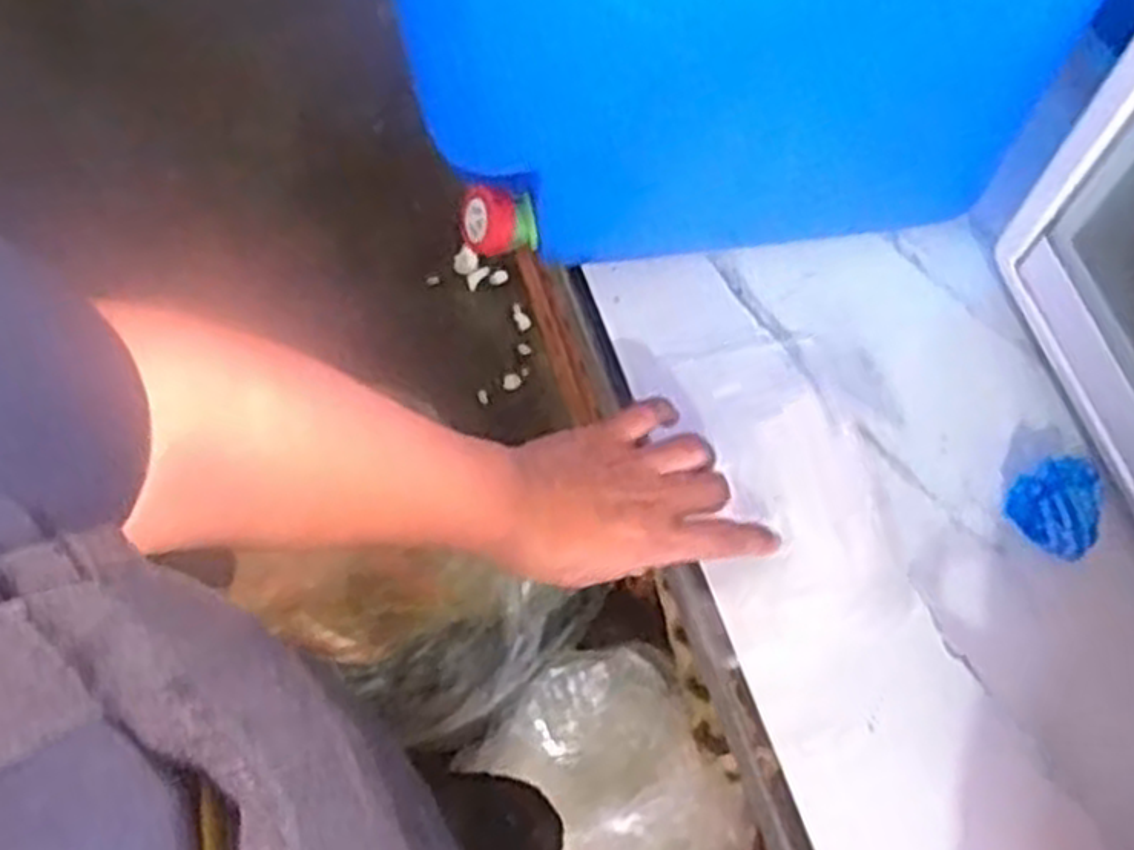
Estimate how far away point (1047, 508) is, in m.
0.572
